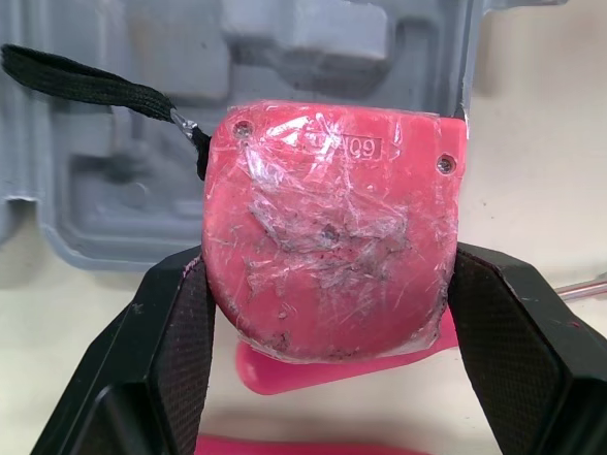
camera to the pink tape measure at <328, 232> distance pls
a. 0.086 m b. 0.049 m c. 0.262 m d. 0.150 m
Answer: a
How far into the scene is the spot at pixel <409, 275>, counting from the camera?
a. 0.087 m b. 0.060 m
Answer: a
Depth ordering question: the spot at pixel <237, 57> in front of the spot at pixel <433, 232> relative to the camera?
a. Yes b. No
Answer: b
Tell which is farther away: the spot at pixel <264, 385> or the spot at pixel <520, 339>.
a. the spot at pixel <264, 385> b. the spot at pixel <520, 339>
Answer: a
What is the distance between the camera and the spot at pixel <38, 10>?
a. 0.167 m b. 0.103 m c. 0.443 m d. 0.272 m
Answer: b
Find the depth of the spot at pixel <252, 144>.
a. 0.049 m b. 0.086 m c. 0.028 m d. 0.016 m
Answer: b
